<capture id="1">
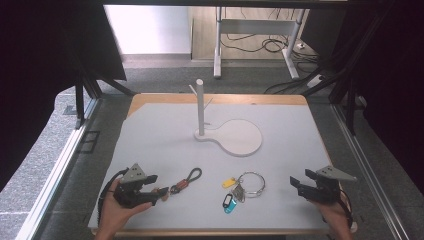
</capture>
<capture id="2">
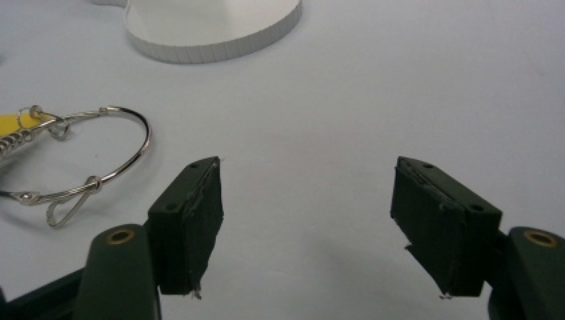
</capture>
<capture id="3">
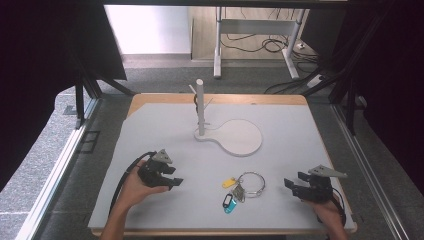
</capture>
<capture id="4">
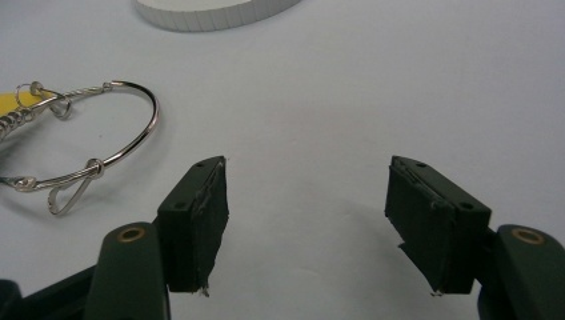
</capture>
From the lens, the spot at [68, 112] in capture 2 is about 21.0 centimeters away.
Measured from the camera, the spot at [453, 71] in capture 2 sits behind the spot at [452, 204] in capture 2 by 14.2 centimeters.
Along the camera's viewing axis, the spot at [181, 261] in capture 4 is 6.5 centimeters out.
